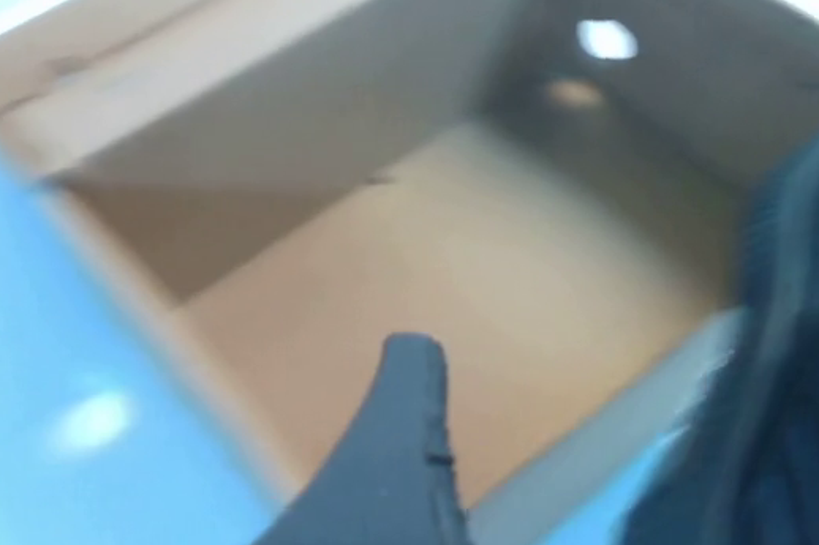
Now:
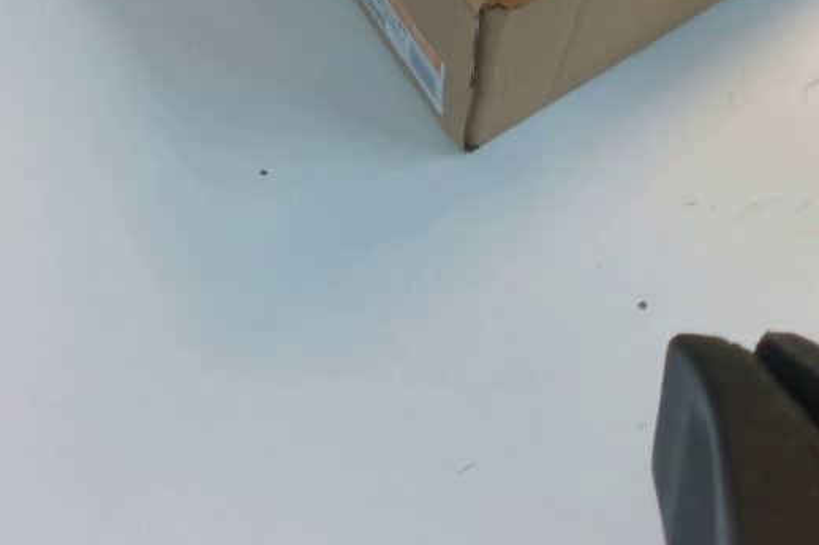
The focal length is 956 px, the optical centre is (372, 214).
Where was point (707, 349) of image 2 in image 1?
on the gripper
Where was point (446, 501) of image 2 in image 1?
out of view
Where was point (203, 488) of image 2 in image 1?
out of view
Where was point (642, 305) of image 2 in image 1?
out of view
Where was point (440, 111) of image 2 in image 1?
out of view
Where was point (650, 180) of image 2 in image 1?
out of view
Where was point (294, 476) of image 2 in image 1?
out of view
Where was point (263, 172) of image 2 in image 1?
out of view
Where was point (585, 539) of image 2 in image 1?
out of view
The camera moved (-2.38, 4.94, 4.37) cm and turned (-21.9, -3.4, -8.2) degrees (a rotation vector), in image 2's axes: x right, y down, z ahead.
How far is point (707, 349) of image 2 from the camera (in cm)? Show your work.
Same point in image 1: it moves with the camera, so can't triangulate
Depth ≈ 10.7 cm
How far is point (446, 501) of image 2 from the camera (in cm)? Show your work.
Same point in image 1: out of view, so can't triangulate
Depth ≈ 36.2 cm
